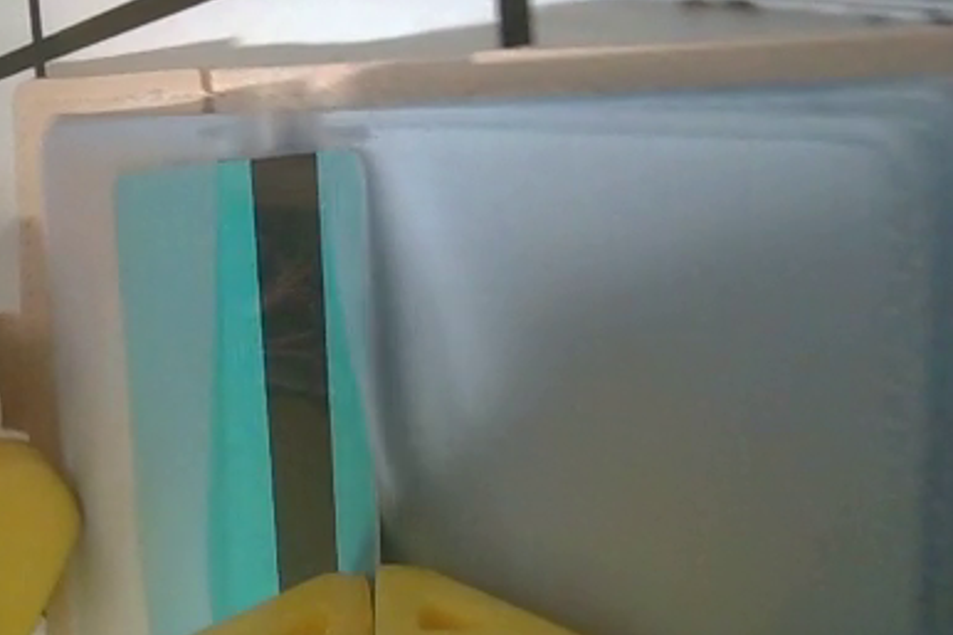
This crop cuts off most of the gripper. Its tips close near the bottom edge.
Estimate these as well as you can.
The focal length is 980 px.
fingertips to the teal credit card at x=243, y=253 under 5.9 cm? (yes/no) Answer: Yes
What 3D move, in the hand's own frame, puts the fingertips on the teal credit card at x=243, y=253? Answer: Left: 1.4 cm, then up: 2.5 cm, then forward: 2.9 cm
